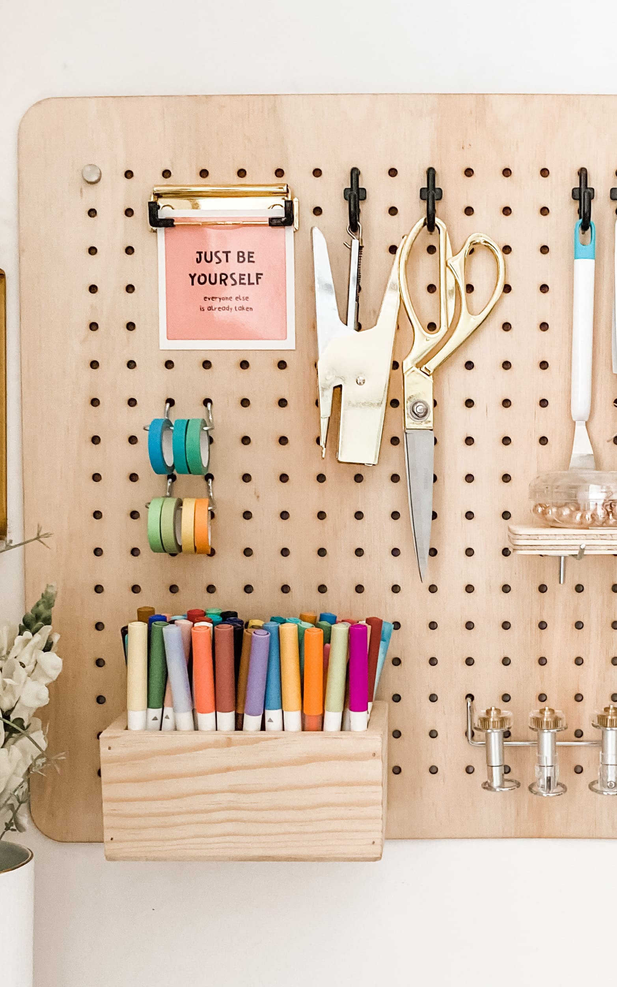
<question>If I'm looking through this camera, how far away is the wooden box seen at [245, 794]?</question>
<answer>0.809 meters</answer>
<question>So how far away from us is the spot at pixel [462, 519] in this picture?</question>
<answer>0.887 meters</answer>
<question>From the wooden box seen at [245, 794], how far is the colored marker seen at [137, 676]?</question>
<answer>0.103 meters</answer>
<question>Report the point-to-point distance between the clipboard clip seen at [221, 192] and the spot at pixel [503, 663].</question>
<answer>0.381 meters</answer>
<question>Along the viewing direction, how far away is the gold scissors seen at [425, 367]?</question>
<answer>0.864 meters</answer>
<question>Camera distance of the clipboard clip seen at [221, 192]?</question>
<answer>0.868 meters</answer>
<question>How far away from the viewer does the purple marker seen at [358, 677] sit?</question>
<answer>0.804 meters</answer>
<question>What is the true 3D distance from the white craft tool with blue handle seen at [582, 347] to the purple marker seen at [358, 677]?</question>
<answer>0.272 meters</answer>
